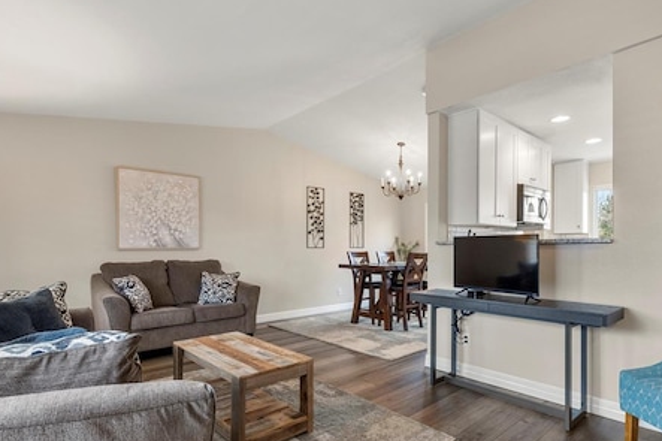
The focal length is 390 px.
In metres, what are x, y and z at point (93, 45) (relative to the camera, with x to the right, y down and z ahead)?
(-1.65, -1.20, 2.86)

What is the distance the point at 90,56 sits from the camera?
3.00 meters

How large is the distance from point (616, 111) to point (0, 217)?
17.3 ft

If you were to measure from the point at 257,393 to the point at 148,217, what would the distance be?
2872 millimetres

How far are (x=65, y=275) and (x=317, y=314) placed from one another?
329 cm

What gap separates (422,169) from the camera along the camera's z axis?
256 inches

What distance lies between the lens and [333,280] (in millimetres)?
6363

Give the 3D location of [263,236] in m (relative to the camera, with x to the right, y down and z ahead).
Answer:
(-0.96, 0.26, 5.60)

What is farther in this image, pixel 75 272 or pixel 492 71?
pixel 75 272

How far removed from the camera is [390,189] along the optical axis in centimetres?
565

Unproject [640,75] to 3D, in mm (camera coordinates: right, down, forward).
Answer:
(1819, -841, 2313)

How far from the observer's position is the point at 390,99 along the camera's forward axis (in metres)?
4.46

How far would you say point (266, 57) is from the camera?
3.36 metres

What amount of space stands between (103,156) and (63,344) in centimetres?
380

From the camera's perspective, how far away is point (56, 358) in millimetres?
1155

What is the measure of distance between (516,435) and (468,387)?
0.70 m

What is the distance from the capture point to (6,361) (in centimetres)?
112

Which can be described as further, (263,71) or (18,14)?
(263,71)

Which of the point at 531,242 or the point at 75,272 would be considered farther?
the point at 75,272

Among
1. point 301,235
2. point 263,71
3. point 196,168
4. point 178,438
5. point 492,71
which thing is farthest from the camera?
point 301,235

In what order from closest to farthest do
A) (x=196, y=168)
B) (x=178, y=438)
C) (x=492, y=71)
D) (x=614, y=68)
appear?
(x=178, y=438), (x=614, y=68), (x=492, y=71), (x=196, y=168)

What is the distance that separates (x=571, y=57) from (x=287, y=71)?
225 centimetres

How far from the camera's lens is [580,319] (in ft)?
6.92
